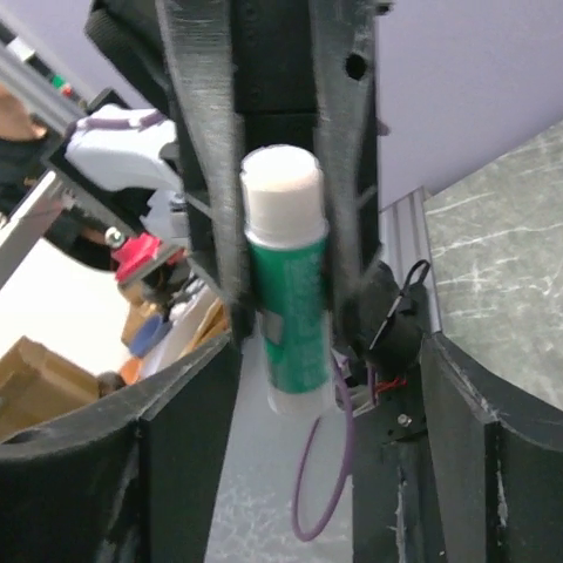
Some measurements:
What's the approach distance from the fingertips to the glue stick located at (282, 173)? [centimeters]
Estimated 0.8 cm.
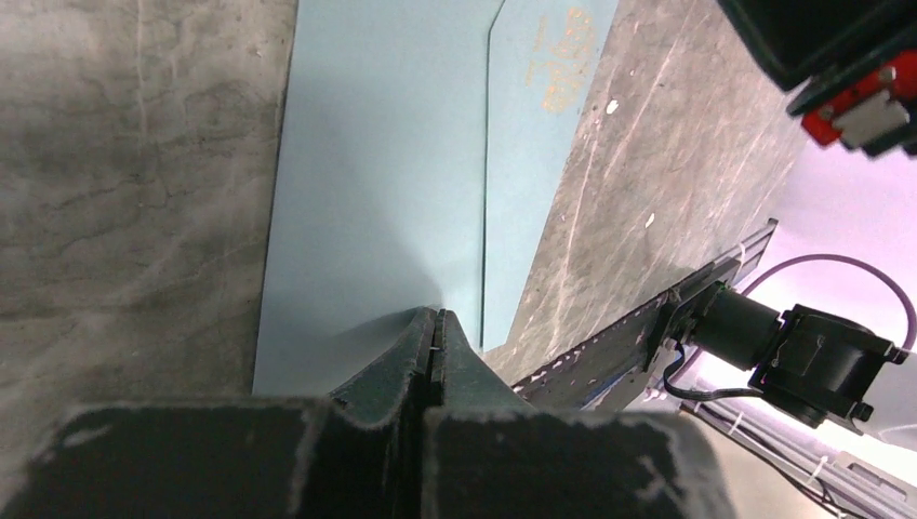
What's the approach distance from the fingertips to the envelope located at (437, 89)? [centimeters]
Estimated 2.6 cm.
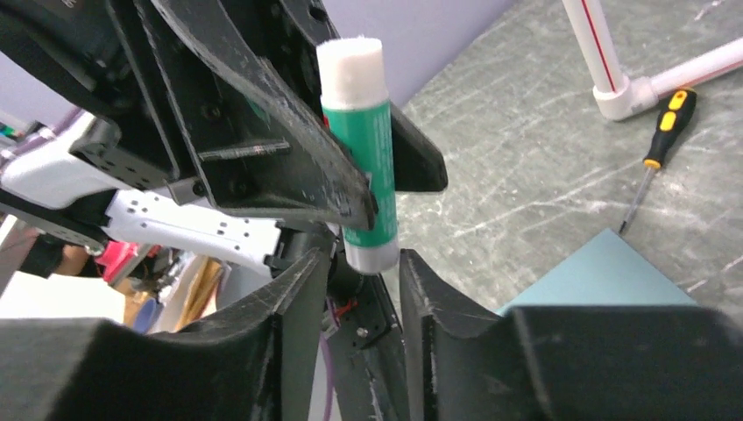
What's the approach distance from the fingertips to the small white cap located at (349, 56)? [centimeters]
Estimated 1.0 cm.
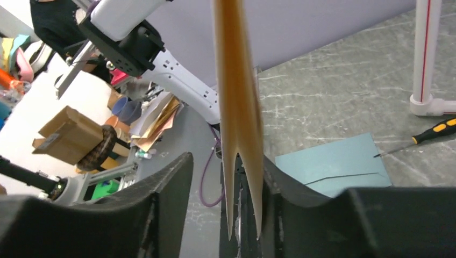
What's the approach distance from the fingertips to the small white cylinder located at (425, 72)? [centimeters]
Estimated 23.1 cm.
